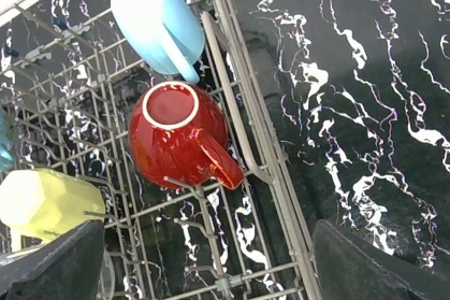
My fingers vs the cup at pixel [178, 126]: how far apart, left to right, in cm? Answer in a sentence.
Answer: Laterally, the cup at pixel [178, 126] lies away from the gripper tips by 3.0 centimeters left.
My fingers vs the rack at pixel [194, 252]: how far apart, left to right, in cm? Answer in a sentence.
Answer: Laterally, the rack at pixel [194, 252] lies away from the gripper tips by 1.9 centimeters left.
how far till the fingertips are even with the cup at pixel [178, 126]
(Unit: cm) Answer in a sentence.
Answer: Along where the gripper points, the separation between its tips and the cup at pixel [178, 126] is 21.6 centimeters.
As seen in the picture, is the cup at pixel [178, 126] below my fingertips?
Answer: No.
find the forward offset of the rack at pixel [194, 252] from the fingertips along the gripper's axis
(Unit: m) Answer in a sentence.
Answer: Depth-wise, along the approach, the rack at pixel [194, 252] lies in front of the fingers by 0.179 meters.
